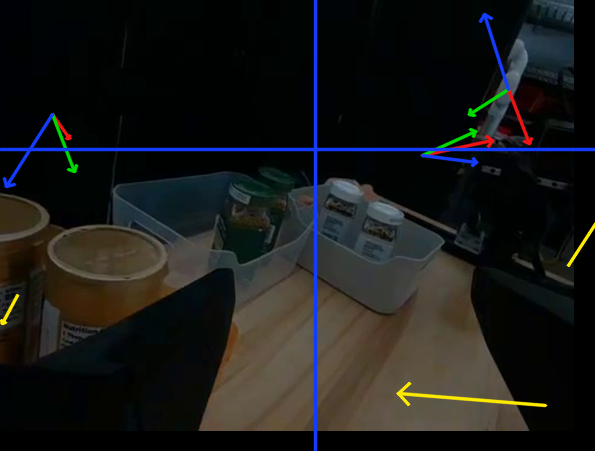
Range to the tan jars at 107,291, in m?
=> 0.194
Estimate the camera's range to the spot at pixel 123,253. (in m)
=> 0.227
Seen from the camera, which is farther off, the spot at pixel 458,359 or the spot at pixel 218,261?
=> spot at pixel 458,359
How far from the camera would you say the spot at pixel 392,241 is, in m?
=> 0.447
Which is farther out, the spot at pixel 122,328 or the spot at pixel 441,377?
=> spot at pixel 441,377
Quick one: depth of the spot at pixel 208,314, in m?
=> 0.088
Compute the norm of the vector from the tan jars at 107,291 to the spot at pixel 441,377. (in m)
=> 0.323
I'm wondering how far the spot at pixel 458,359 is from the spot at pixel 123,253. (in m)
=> 0.357
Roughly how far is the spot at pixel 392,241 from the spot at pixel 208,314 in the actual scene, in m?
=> 0.386
